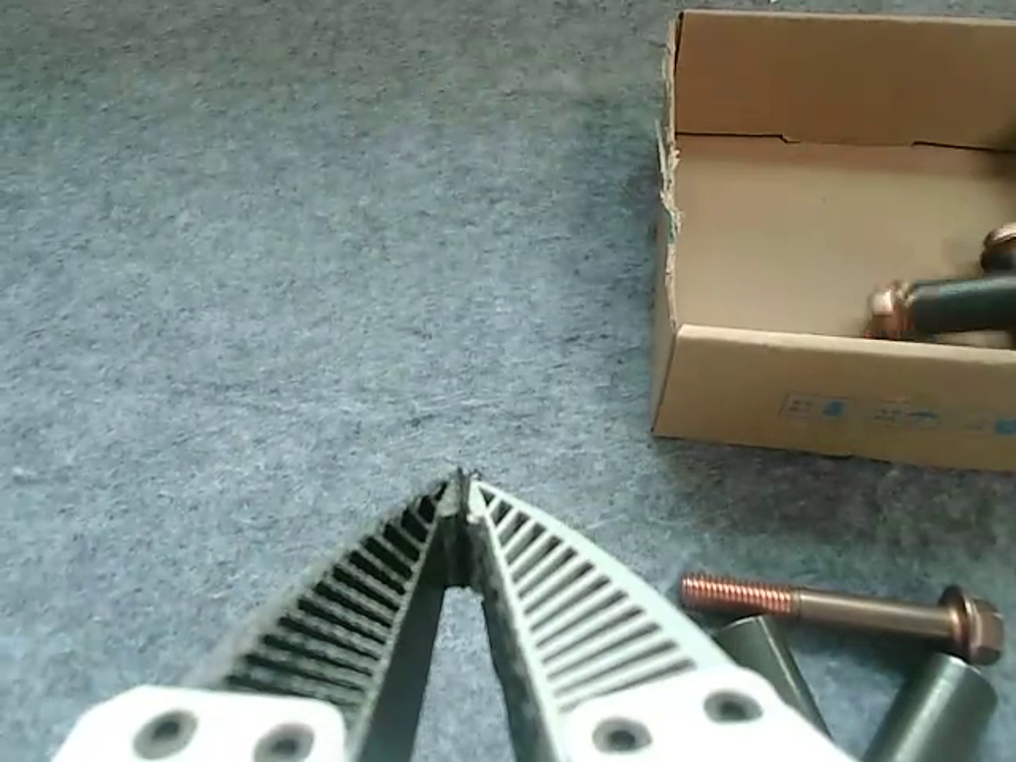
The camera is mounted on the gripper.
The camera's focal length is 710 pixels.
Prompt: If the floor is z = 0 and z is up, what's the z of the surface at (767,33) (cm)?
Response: 4.7

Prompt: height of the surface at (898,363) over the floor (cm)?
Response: 4.7

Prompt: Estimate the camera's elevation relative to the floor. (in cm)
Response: 19.2

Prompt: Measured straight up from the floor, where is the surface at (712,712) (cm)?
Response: 10.8

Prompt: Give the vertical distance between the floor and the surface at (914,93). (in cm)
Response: 2.6

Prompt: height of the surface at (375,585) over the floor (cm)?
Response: 9.4

